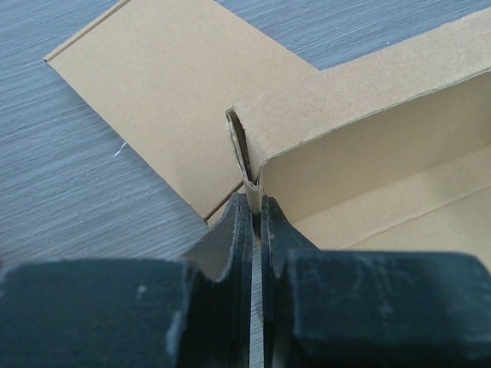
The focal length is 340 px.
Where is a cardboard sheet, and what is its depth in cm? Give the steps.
Pixel: (161, 65)
Edges: (125, 139), (242, 20)
Apparent span = sqrt((242 - 125)^2 + (139 - 20)^2) = 167 px
Physical span ≈ 13.0 cm
Distance from the camera = focal length * physical span / apparent span = 340 * 13.0 / 167 = 26.5 cm
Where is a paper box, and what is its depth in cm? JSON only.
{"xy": [385, 150], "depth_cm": 18.8}
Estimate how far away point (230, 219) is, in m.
0.115
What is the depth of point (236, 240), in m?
0.095
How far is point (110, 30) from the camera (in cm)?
27.4
